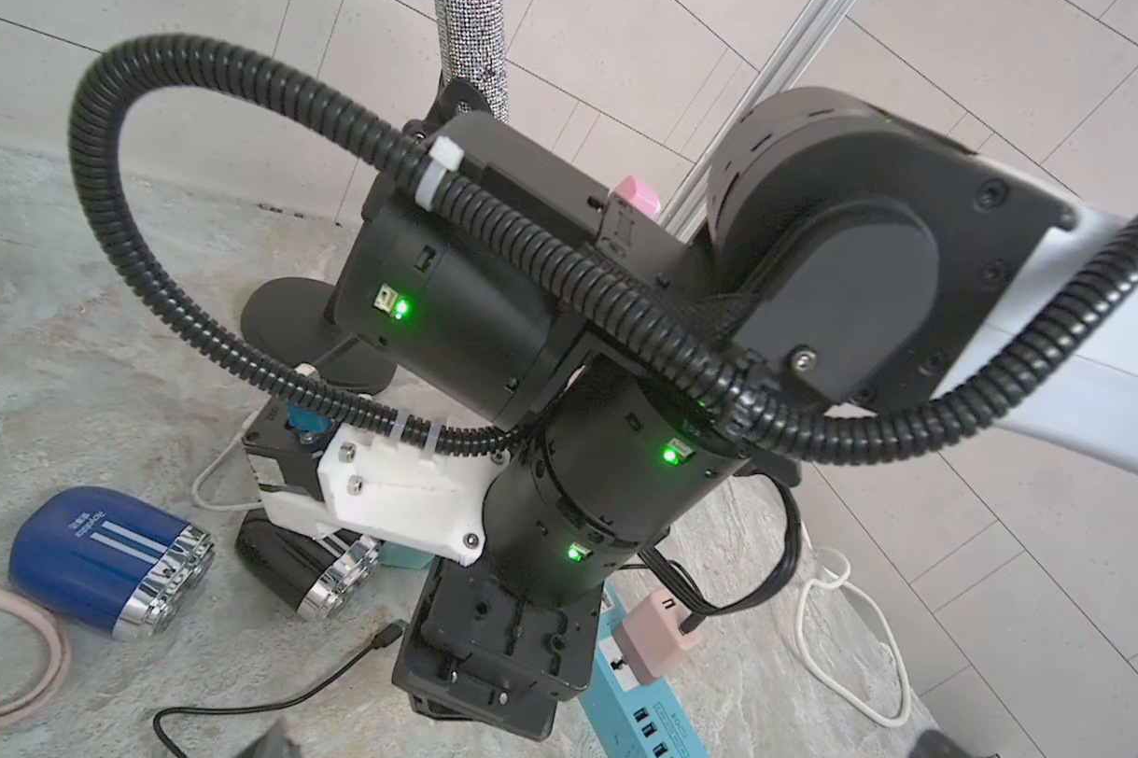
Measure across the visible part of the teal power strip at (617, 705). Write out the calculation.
Actual size ≈ 5.7 cm
Edges: (590, 721), (663, 679)
Size in the image = √((663 − 590)² + (721 − 679)²) = 84 px
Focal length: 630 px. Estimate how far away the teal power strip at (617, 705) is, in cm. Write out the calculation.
Depth = focal length × actual size / size in the image = 630 × 5.7 / 84 = 42.8 cm
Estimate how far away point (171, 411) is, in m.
0.378
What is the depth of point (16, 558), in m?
0.268
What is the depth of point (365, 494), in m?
0.223
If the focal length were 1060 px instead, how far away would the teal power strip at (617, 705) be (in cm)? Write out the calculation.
Depth = focal length × actual size / size in the image = 1060 × 5.7 / 84 = 71.9 cm
